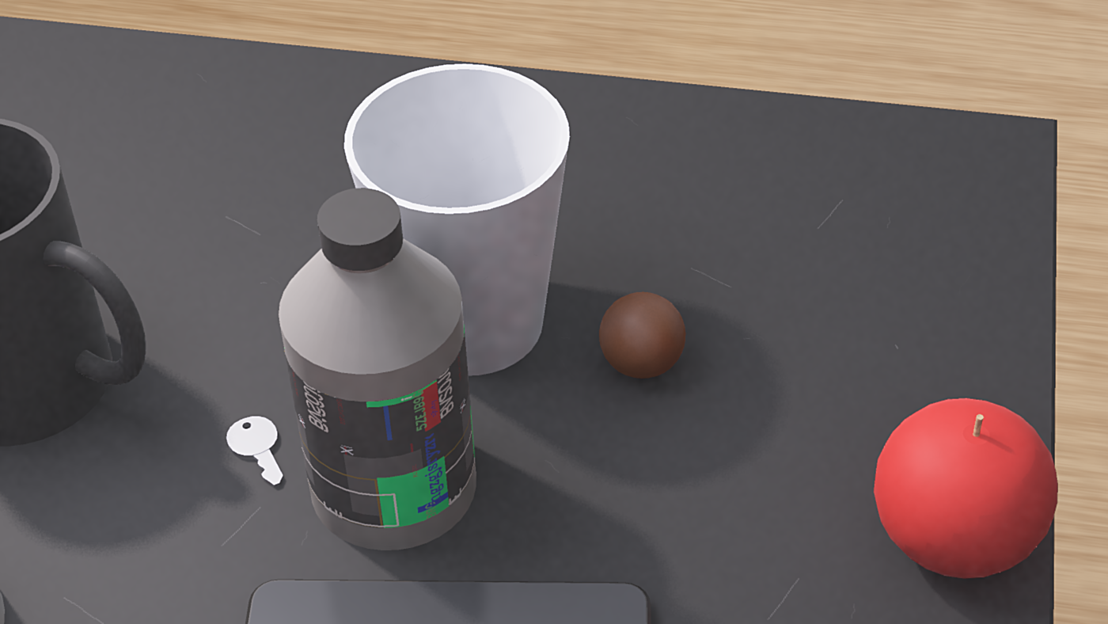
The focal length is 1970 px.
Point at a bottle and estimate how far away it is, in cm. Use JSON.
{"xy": [379, 378], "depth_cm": 72.2}
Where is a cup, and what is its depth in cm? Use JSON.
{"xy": [468, 163], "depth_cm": 86.4}
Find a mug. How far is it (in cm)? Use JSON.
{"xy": [52, 301], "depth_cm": 80.0}
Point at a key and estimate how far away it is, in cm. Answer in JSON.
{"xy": [256, 446], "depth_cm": 83.3}
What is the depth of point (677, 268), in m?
0.905
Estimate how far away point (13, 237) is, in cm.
76.6
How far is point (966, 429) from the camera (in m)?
0.750
